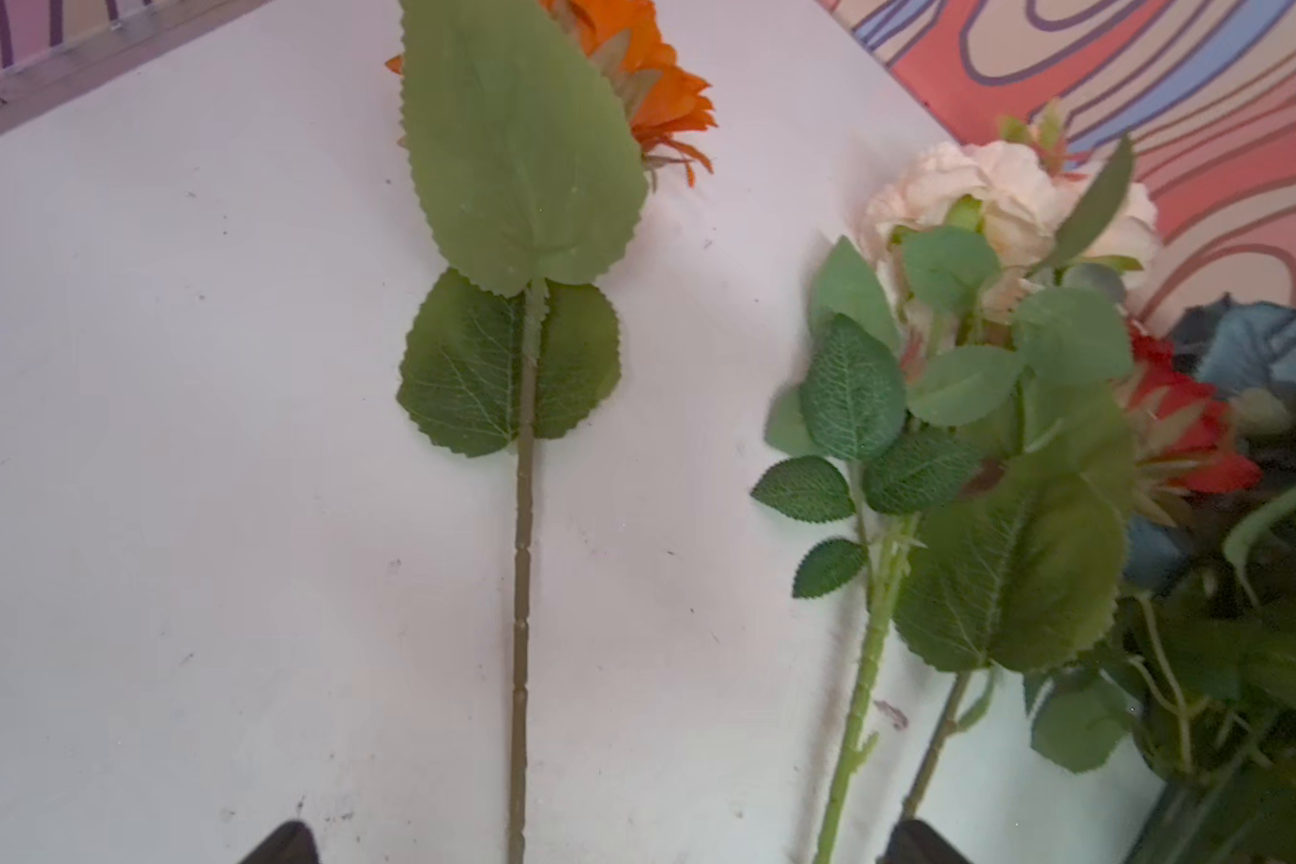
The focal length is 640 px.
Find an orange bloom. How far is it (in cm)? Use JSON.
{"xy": [591, 4], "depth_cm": 17.7}
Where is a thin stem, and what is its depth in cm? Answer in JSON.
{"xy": [535, 289], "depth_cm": 19.7}
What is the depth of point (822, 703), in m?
0.220
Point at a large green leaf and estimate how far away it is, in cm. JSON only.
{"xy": [529, 174], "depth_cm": 17.9}
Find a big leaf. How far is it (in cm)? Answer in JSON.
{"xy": [852, 396], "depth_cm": 24.3}
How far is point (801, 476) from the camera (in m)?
0.240
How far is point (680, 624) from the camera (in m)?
0.210
